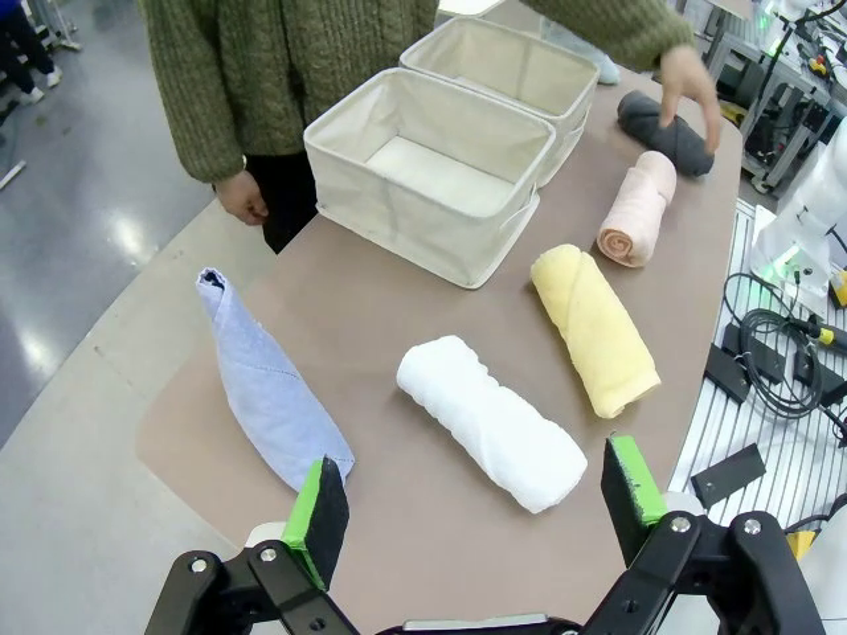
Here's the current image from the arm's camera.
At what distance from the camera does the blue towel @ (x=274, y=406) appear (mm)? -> about 443 millimeters
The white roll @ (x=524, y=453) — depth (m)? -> about 0.456 meters
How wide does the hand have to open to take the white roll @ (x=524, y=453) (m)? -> about 0.077 meters
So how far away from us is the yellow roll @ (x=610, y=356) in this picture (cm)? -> about 51.1 centimeters
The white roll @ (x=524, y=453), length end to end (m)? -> about 0.220 meters
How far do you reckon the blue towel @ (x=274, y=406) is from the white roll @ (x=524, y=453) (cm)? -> about 24.9 centimeters
